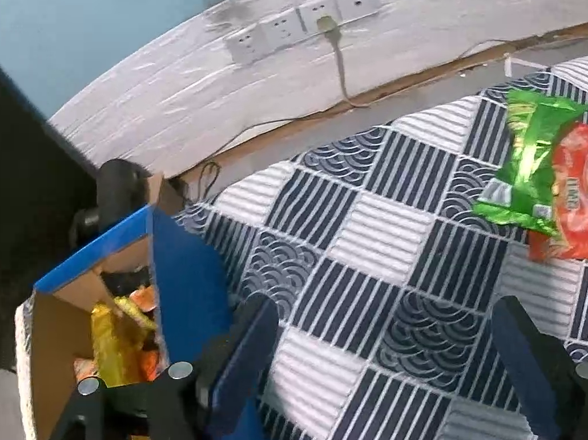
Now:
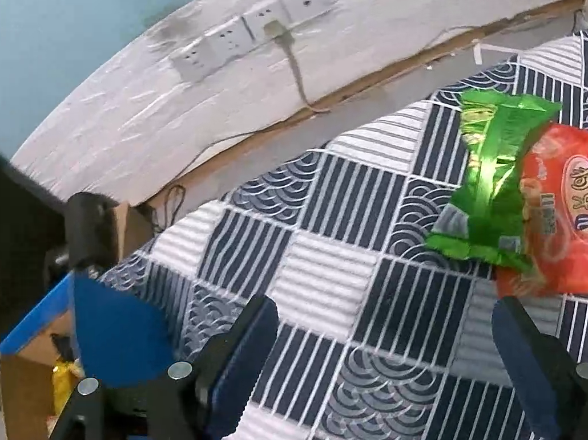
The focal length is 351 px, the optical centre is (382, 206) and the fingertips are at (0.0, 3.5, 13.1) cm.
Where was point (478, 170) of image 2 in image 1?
[521, 150]
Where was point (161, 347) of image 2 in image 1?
[218, 290]
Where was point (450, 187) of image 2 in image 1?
[493, 167]
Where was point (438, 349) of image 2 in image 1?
[479, 297]
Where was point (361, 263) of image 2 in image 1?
[418, 222]
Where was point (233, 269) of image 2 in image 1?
[302, 220]
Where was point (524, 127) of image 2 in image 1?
[558, 121]
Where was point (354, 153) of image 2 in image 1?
[415, 132]
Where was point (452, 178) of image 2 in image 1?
[495, 160]
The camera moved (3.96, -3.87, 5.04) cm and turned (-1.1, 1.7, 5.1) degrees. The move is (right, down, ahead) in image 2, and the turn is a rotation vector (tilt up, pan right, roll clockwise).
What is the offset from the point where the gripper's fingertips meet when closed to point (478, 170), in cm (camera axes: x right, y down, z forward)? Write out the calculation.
Same point in image 1: (521, 150)
Lens distortion: too large to triangulate
Depth by eye ≈ 23.1 cm
Right of the camera ≈ 6.5 cm
Down from the camera ≈ -2.4 cm
From the fingertips = (right, down, depth) − fingertips = (6.5, -2.4, 23.1) − (0.0, 3.5, 13.1) = (6.5, -5.9, 10.0) cm
If I closed now, would that point be between the fingertips? no
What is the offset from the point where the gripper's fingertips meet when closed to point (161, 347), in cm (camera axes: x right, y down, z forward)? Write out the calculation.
Same point in image 1: (218, 290)
Lens distortion: too large to triangulate
Depth by eye ≈ 24.3 cm
Right of the camera ≈ -19.2 cm
Down from the camera ≈ 12.3 cm
From the fingertips = (right, down, depth) − fingertips = (-19.2, 12.3, 24.3) − (0.0, 3.5, 13.1) = (-19.2, 8.8, 11.2) cm
If I closed now, would that point be between the fingertips? no
